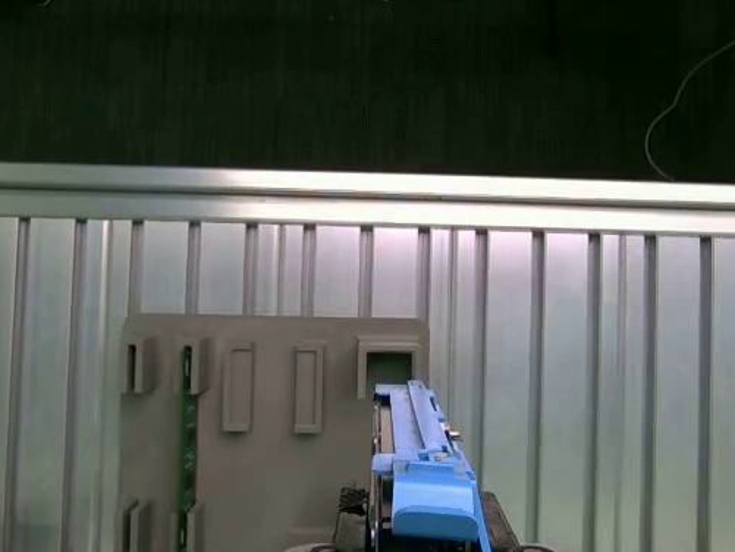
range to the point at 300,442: 387 millimeters
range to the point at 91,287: 401 millimeters
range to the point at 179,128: 1258 millimeters
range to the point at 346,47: 1246 millimeters
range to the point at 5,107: 1273 millimeters
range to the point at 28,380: 400 millimeters
